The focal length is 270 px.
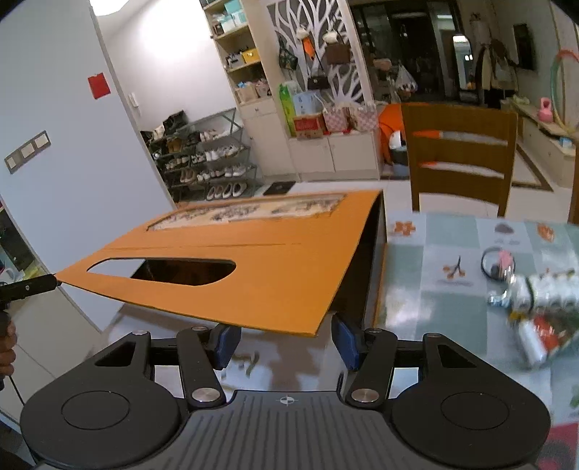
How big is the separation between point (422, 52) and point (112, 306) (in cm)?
560.9

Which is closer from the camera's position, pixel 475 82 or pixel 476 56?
pixel 476 56

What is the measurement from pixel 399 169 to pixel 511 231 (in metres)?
1.992

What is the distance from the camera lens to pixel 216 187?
2.873 metres

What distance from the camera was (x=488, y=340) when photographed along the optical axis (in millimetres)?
245

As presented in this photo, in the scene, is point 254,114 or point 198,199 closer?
point 254,114

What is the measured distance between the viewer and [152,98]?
252.2 centimetres

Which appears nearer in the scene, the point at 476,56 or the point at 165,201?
the point at 165,201

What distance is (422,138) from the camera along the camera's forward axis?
2.515ft

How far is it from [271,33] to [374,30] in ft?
10.046

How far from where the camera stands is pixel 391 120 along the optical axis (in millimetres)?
2139

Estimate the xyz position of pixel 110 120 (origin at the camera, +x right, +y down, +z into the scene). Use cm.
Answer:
(-94.2, -70.3, 109.1)

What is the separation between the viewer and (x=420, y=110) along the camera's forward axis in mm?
717

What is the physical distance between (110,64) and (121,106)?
11.25 inches

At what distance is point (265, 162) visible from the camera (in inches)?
101.51

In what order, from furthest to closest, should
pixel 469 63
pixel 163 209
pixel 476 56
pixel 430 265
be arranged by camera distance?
pixel 469 63 → pixel 476 56 → pixel 163 209 → pixel 430 265

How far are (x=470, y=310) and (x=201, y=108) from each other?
111.81 inches

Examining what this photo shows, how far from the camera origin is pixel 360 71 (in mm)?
1846

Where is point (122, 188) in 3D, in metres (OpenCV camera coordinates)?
(-0.892, -0.346, 1.243)

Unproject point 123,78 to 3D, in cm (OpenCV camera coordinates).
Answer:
(-207.6, -219.7, 243.6)

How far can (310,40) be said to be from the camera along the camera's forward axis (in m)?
1.817

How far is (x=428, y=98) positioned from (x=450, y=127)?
13.788ft

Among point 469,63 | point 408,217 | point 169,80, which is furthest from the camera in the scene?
point 469,63
